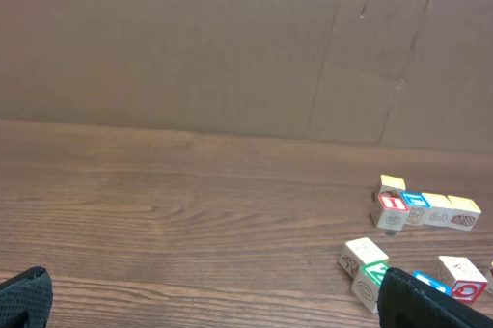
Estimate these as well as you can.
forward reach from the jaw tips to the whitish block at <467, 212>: 10.0 inches
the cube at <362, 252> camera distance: 12.2 inches
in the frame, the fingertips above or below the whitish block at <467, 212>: below
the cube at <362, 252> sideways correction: 6.0 inches to the right
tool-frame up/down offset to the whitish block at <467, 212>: 5.5 inches down
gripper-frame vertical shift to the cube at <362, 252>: 5.3 inches down
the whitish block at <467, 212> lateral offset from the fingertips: 12.5 inches to the right
